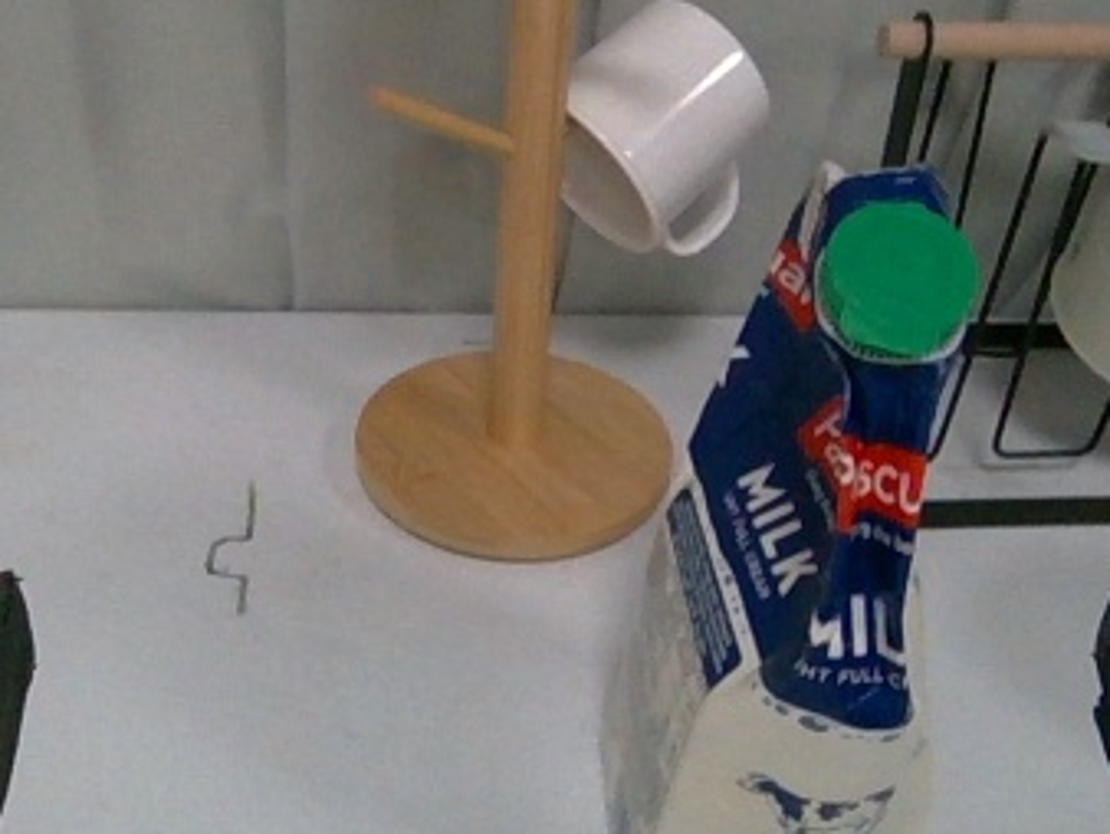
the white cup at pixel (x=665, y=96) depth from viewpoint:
0.46 m
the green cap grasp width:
0.03 m
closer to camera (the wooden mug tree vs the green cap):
The green cap
